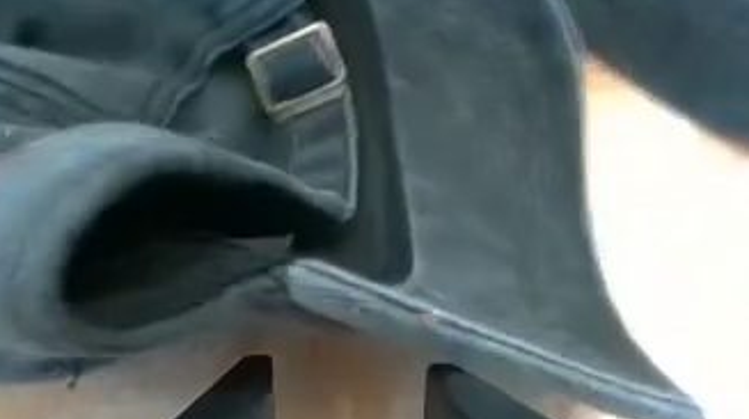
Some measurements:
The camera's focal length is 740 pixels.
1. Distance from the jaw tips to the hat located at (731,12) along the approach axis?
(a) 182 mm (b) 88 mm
(a) 182 mm
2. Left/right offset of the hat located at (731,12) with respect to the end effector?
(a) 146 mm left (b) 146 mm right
(b) 146 mm right
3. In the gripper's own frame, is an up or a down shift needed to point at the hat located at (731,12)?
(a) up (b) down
(a) up
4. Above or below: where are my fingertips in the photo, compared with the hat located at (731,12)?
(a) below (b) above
(a) below
